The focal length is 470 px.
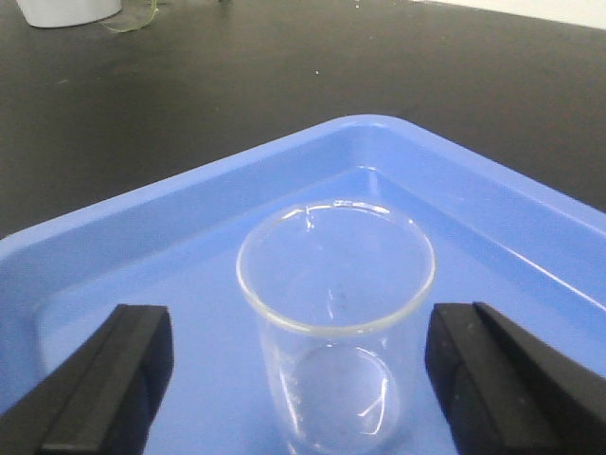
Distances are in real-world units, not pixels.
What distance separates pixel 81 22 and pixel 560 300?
717mm

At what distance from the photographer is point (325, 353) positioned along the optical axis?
0.451 ft

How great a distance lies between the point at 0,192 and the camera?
1.090 ft

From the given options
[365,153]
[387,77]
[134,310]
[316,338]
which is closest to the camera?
[134,310]

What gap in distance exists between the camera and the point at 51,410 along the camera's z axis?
7.2 centimetres

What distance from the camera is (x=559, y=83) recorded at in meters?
0.448

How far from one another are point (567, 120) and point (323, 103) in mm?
205

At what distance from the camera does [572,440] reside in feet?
0.223

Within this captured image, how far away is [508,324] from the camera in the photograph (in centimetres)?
9.4

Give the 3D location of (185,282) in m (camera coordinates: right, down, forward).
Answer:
(-0.062, 0.037, 0.248)

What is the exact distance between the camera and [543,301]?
0.219 metres

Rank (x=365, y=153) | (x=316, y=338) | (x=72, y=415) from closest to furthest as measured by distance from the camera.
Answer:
1. (x=72, y=415)
2. (x=316, y=338)
3. (x=365, y=153)

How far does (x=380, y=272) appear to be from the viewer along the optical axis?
0.170 m

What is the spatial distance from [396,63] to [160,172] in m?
0.300

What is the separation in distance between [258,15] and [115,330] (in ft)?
2.304

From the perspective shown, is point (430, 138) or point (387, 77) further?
point (387, 77)

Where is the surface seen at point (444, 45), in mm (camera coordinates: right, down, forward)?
(168, -197, 559)

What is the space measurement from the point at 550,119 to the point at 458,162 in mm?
181

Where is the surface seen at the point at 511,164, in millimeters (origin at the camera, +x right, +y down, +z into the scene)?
(148, -34, 333)

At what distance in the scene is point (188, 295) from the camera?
24.1 centimetres

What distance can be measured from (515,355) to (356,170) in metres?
0.223

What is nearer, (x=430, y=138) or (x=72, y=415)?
(x=72, y=415)

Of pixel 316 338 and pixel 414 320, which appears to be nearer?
pixel 316 338
